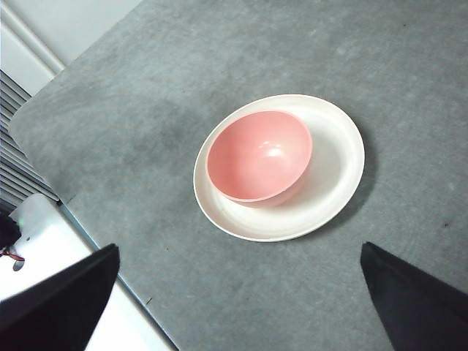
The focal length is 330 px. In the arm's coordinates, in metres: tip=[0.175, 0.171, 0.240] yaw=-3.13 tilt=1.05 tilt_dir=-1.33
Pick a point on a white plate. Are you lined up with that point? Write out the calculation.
White plate: pixel (337, 162)
Where the gripper would land if lowered vertically: (331, 350)
Gap right in the image ≈ 0.038 m
Gap up in the image ≈ 0.186 m
Image right, in the arm's axes = (cos(yaw), sin(yaw)) = (cos(-3.13), sin(-3.13)) = (-1.000, -0.012)
Image up, in the arm's axes = (-sin(yaw), cos(yaw)) = (0.012, -1.000)
Move = gap right × image right + gap up × image up = 0.038 × (-1.000, -0.012) + 0.186 × (0.012, -1.000) = (-0.036, -0.186) m
Target = tip + move = (0.175, 0.171) + (-0.036, -0.186) = (0.139, -0.015) m
Length of the move = √((-0.036)² + (-0.186)²) = 0.189 m
Lined up (within 0.02 m)? 0.189 ≥ 0.02, so no
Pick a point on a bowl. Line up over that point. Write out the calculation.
Bowl: pixel (259, 156)
Where the gripper would land if lowered vertically: (331, 350)
Gap right in the image ≈ -0.051 m
Gap up in the image ≈ 0.211 m
Image right, in the arm's axes = (cos(yaw), sin(yaw)) = (cos(-3.13), sin(-3.13)) = (-1.000, -0.012)
Image up, in the arm's axes = (-sin(yaw), cos(yaw)) = (0.012, -1.000)
Move = gap right × image right + gap up × image up = -0.051 × (-1.000, -0.012) + 0.211 × (0.012, -1.000) = (0.054, -0.210) m
Target = tip + move = (0.175, 0.171) + (0.054, -0.210) = (0.229, -0.039) m
Length of the move = √(0.054² + (-0.210)²) = 0.217 m
Lined up before moving (within 0.02 m)? 0.217 ≥ 0.02, so no
